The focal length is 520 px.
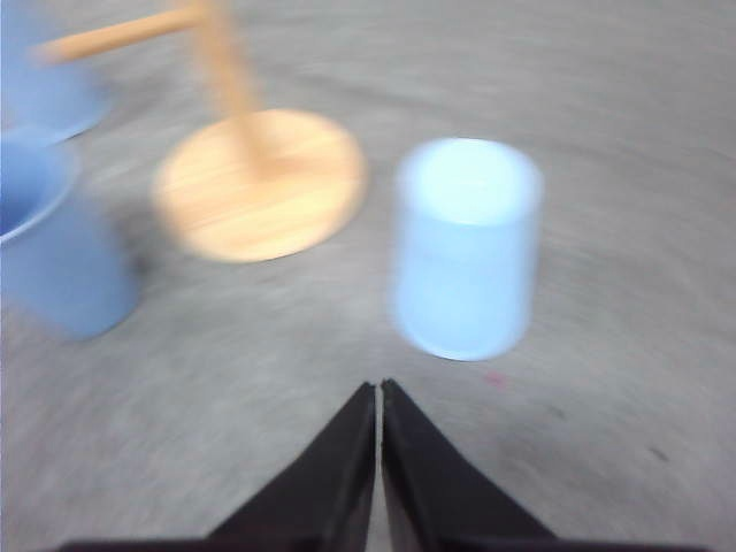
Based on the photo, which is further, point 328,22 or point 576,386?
point 328,22

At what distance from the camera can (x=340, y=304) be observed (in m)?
0.34

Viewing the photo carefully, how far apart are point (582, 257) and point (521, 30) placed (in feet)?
0.90

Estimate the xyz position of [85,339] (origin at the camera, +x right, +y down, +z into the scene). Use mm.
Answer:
(-185, 41, 331)

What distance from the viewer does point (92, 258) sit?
0.29 meters

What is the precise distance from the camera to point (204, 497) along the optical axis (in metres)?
0.27

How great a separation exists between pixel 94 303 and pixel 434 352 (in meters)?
0.20

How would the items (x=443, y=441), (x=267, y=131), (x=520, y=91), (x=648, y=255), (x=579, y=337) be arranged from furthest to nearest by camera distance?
1. (x=520, y=91)
2. (x=267, y=131)
3. (x=648, y=255)
4. (x=579, y=337)
5. (x=443, y=441)

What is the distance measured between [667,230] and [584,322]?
0.10 m

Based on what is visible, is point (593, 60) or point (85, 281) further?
point (593, 60)

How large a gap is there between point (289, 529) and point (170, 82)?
502mm

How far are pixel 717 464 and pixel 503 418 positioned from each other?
110 millimetres

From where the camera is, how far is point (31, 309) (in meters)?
0.29

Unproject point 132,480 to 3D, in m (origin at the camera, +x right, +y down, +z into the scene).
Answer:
(-0.131, 0.110, 0.279)

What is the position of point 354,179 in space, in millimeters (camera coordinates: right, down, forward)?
(-17, -71, 389)

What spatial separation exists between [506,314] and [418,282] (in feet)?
0.18

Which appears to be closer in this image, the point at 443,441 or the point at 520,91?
the point at 443,441

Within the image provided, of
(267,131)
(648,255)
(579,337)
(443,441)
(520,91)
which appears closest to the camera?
(443,441)

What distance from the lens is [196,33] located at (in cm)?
28.6

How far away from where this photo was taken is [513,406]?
29.4 cm

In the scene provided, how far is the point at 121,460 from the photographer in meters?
0.29

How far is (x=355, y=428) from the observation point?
9.9 cm

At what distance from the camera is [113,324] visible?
1.093 feet
